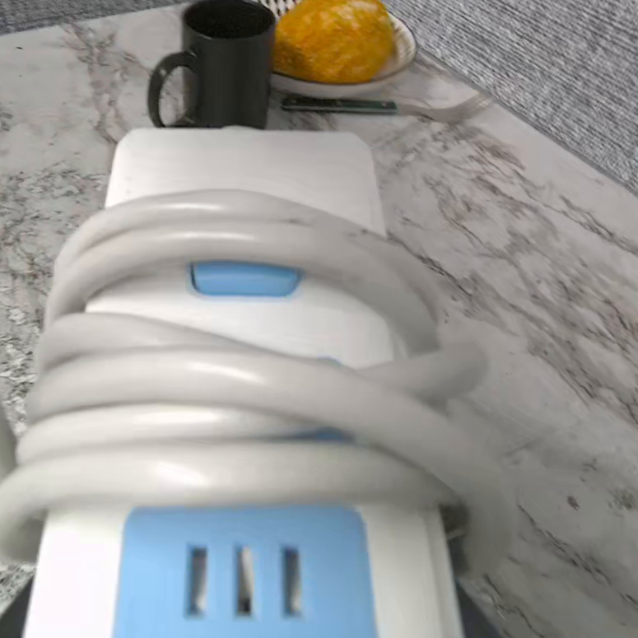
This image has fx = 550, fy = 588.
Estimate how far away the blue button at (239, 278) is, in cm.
8.3
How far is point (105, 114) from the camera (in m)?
0.552
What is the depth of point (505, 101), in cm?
60.9
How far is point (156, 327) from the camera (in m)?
0.079
